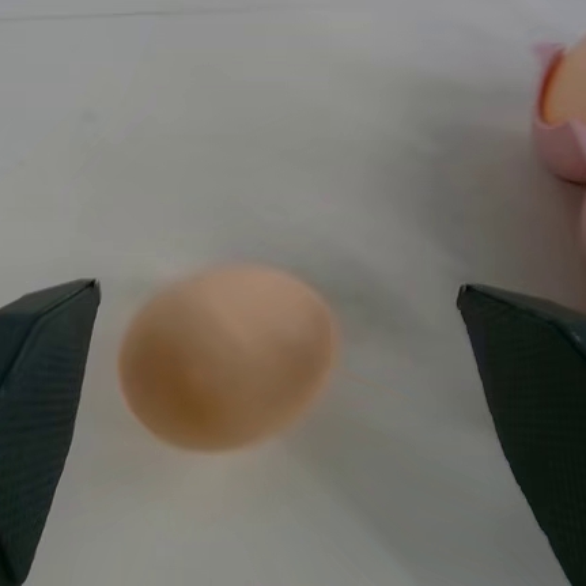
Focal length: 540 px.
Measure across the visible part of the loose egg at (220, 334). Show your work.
True size ~ 4.1 cm
Opposite edges: (200, 272), (256, 442)
Size in the image = sqrt((256 - 200)**2 + (442 - 272)**2) = 179 px
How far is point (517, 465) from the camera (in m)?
0.080
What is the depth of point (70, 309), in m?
0.084
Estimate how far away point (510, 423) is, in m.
0.082
